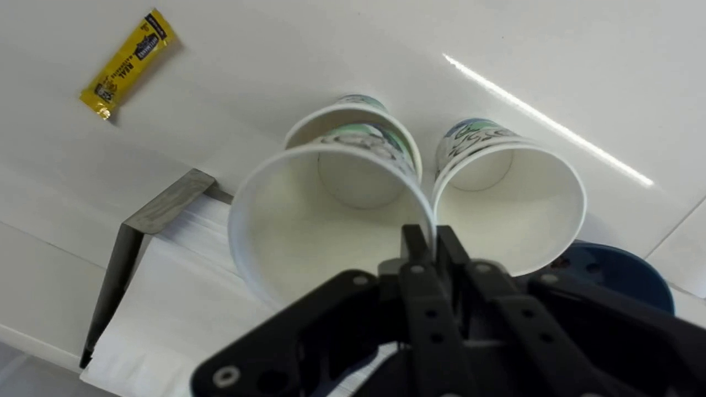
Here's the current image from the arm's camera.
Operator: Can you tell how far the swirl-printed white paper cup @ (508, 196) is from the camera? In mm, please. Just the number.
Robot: 320
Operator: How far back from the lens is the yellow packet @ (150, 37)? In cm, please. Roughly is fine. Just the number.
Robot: 32
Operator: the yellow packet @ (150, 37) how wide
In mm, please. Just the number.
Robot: 24
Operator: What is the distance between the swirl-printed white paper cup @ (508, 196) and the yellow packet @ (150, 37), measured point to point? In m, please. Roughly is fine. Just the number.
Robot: 0.31
